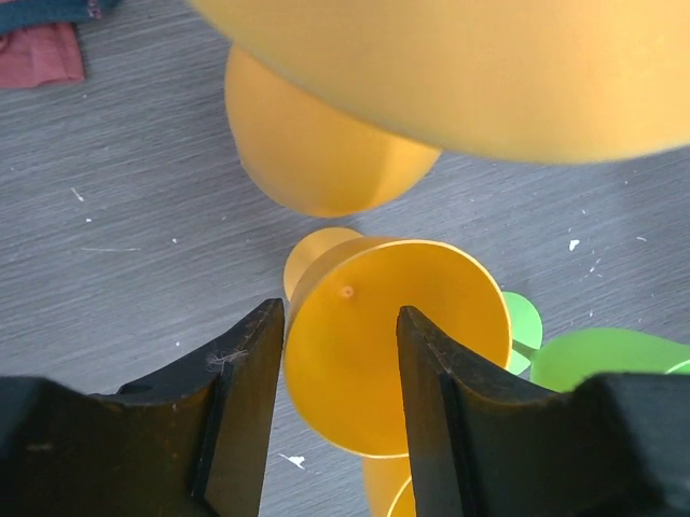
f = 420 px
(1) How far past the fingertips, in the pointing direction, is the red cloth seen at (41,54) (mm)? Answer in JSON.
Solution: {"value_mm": 170}
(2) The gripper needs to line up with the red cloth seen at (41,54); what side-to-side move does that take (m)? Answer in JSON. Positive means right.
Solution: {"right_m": -0.179}
